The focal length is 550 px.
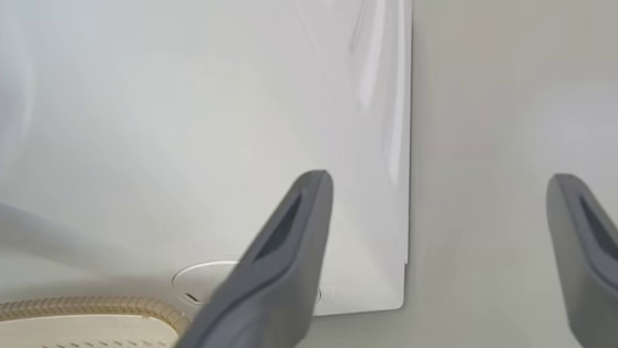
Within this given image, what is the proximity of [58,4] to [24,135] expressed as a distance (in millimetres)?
97

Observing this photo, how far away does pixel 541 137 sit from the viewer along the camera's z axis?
0.496m

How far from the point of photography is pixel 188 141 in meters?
0.280

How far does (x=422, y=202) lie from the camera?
1.638 ft

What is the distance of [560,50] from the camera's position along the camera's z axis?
55.2cm

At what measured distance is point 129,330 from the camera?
39.9 cm

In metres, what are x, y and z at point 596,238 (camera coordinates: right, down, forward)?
(0.044, 0.010, 0.078)

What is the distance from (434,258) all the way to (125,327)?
0.233 meters

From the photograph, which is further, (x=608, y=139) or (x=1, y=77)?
(x=608, y=139)

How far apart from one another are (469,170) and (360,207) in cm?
21.1

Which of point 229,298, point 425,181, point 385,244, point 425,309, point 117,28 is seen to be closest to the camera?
point 229,298

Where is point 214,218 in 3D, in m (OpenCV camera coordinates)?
(-0.053, 0.025, 0.340)

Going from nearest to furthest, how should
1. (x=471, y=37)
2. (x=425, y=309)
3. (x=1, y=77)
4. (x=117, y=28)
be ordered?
(x=117, y=28), (x=1, y=77), (x=425, y=309), (x=471, y=37)

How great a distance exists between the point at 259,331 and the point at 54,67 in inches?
8.31

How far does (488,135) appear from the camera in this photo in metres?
0.519

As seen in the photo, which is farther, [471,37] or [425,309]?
[471,37]

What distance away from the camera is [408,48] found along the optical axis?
1.899ft

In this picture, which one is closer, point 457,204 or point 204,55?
point 204,55

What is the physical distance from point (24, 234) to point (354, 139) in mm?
211

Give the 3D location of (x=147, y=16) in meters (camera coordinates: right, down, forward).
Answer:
(-0.061, -0.061, 0.219)

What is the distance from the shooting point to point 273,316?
7.8cm

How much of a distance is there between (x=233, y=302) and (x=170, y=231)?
28.7 centimetres

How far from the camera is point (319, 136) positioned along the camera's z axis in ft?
0.898
